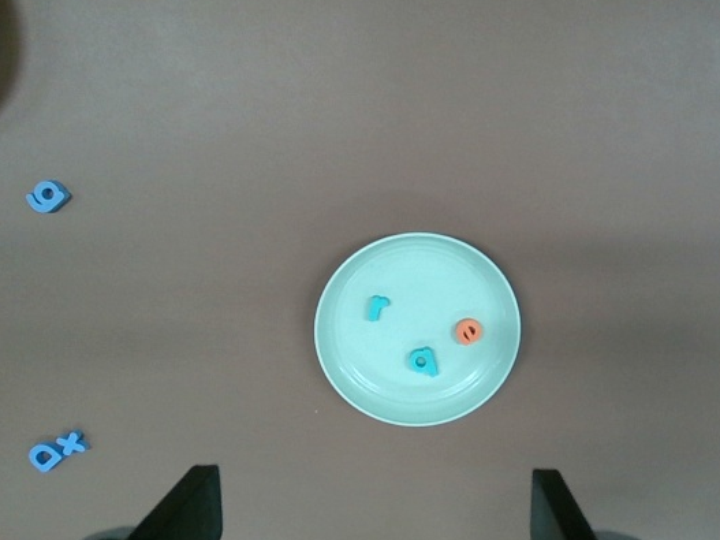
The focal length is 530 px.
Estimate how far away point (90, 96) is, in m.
0.470
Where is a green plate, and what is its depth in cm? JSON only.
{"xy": [426, 270], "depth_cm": 51.3}
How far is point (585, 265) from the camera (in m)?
0.518
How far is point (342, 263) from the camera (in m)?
0.515
